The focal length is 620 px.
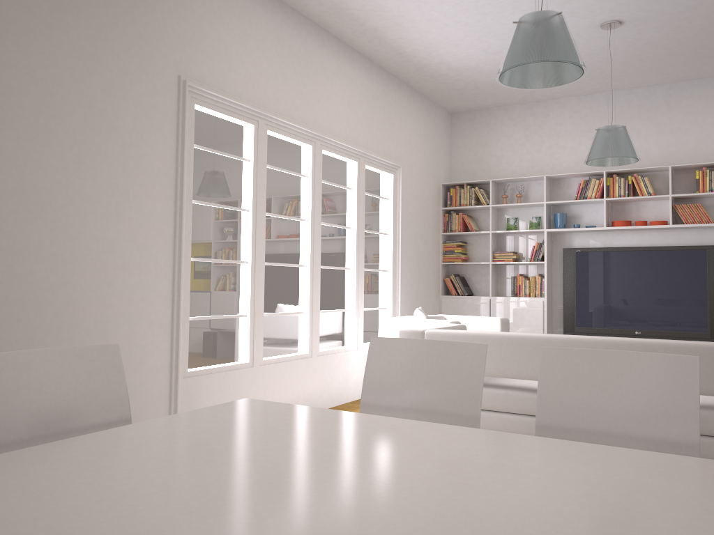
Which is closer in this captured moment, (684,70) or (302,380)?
(302,380)

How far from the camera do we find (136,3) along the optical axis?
3856 mm

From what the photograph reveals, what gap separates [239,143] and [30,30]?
173 cm

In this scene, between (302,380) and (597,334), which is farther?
(597,334)

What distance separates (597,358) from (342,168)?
429 cm

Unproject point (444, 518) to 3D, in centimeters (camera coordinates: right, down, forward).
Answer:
(15, 46, 108)

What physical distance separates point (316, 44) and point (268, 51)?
2.46ft

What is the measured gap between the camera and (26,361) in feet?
5.90

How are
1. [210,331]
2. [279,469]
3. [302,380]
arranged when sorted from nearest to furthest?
[279,469]
[210,331]
[302,380]

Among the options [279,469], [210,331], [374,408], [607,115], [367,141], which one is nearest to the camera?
[279,469]

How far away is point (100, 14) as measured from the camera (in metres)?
3.63

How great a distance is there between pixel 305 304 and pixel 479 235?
133 inches

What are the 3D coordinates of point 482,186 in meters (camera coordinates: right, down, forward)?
(1.64, -0.89, 8.08)

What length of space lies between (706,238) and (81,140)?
6.31 meters

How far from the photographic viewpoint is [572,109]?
7.64 m

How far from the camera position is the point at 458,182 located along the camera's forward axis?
7.95 m

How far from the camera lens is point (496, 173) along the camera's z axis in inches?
318

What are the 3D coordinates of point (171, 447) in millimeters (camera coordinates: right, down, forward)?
(-458, 476, 1523)

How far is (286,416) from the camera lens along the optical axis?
189 cm

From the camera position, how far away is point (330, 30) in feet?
18.9

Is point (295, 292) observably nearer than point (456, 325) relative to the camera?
No

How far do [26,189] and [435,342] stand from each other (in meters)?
2.31

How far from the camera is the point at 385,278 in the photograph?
6.79 metres
